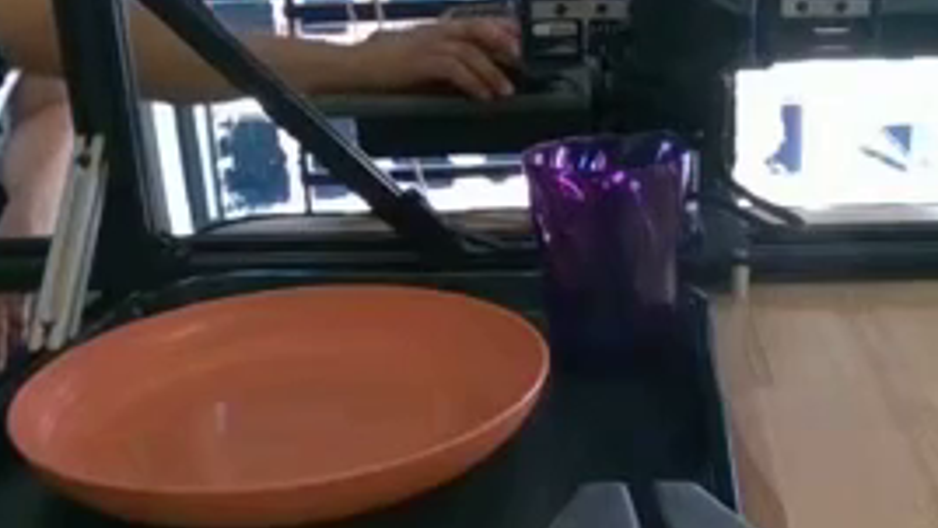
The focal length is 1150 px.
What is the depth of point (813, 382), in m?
0.60
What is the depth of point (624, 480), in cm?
50.4
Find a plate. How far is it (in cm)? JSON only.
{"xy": [285, 407], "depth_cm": 58.6}
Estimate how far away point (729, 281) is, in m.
0.75
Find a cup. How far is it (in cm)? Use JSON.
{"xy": [610, 180], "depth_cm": 60.0}
